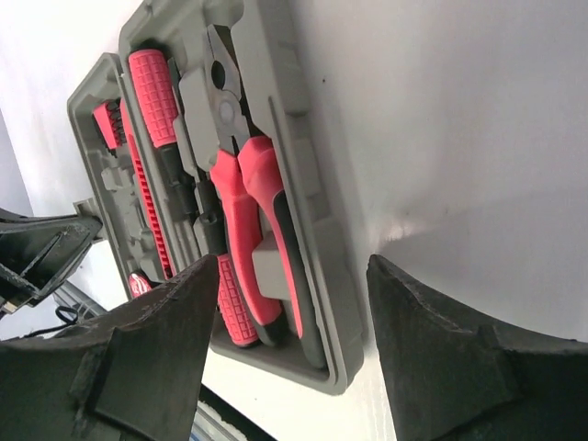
Point (x=311, y=222) lies at roughly 14.9 cm from the camera.
Point (x=401, y=252) appears at a camera distance of 14.2 cm.
The camera is separated from point (x=61, y=38) by 33.2 cm.
Seen from the camera, point (x=530, y=162) lies at a depth of 10.4 cm.
